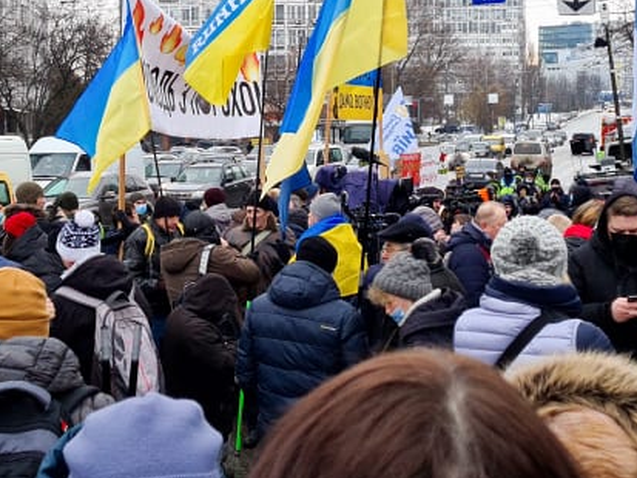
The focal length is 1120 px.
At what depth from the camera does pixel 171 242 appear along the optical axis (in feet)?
25.9

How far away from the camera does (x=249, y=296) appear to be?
7.76 meters

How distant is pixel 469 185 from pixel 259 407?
1314 centimetres

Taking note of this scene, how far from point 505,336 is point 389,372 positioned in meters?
3.09

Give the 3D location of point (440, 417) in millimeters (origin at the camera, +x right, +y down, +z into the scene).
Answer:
(122, 177, 1163)

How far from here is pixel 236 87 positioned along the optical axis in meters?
11.3

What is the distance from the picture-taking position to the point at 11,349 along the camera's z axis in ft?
11.1

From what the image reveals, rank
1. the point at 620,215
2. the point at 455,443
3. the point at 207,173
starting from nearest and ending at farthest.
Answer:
the point at 455,443
the point at 620,215
the point at 207,173

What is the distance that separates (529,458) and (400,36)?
5706mm

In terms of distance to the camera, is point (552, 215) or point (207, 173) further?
point (207, 173)

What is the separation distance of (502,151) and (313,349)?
35.3 meters

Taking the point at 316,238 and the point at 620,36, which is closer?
the point at 316,238

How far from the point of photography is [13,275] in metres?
4.06

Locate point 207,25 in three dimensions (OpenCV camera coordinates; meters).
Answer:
(-0.90, -1.74, 9.01)

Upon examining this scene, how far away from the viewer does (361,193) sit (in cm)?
1418

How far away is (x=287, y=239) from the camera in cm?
913

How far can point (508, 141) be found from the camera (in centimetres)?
6188

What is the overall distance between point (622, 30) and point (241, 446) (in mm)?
28286

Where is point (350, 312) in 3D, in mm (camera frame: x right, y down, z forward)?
(163, 364, 5813)

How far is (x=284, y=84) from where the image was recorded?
2673 inches

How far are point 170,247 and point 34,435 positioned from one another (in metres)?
4.55

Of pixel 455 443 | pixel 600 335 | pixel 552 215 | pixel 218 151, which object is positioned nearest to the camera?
pixel 455 443

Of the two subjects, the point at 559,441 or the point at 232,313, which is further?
the point at 232,313
